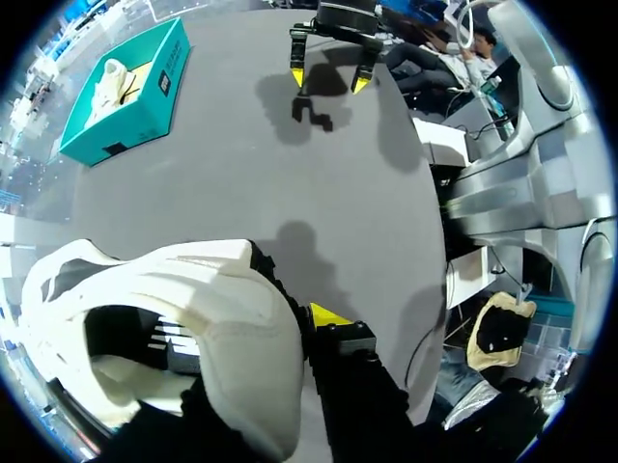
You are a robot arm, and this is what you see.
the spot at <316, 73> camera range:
41 centimeters
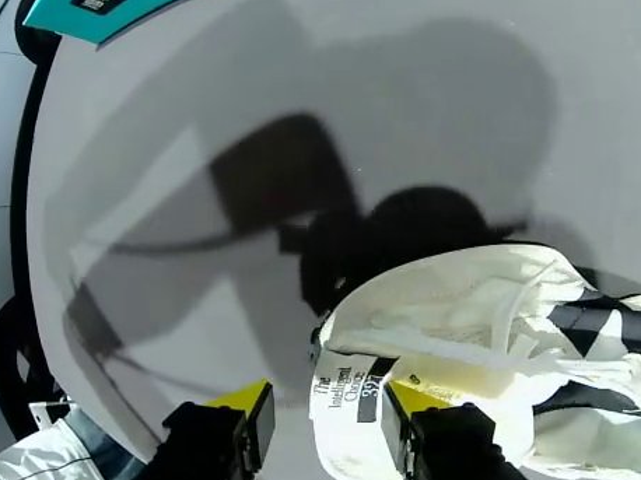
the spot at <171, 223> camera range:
22 centimeters
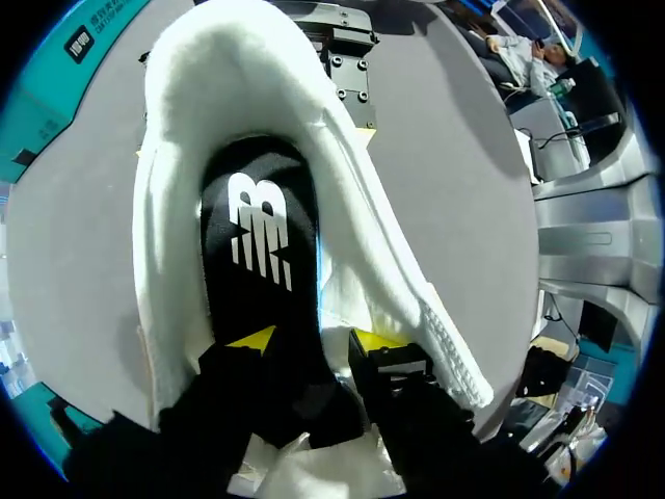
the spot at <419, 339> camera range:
8 centimeters
